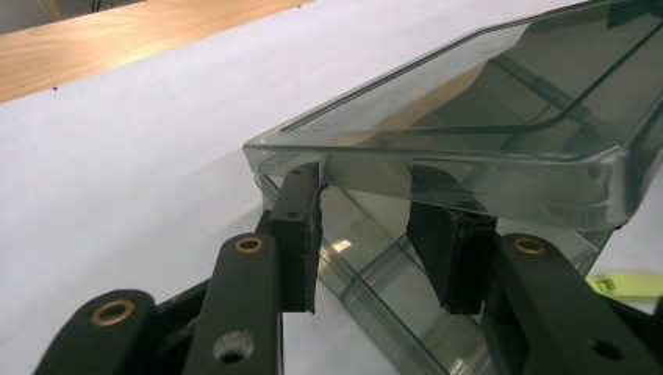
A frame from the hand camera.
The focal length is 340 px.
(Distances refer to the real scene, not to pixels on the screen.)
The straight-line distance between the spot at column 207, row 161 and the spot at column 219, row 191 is 2.2 cm.
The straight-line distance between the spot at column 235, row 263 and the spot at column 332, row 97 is 19.4 cm.
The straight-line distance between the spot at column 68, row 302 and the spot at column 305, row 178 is 12.8 cm.
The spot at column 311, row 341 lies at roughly 15.3 cm from the camera.
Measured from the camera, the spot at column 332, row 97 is 24.3 cm away.
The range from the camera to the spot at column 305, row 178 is 9.9 cm.
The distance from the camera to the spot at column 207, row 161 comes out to 19.7 cm.
